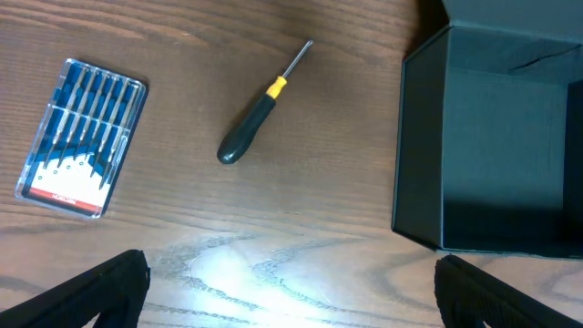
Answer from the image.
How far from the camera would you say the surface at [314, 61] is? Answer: Its depth is about 30.2 centimetres.
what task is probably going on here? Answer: Probably putting tools into a box
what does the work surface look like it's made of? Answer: It looks like wood, with visible brown grain.
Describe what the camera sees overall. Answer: A wooden surface seen from above, with a small screwdriver lying near the middle and a clear case of thin metal bits or drivers on the left. A dark open box sits on the right. Two dark gripper fingers poke in at the bottom corners.
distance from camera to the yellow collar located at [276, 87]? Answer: Estimated at 28.3 centimetres.
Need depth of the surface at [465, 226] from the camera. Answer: It's about 31.3 centimetres away.
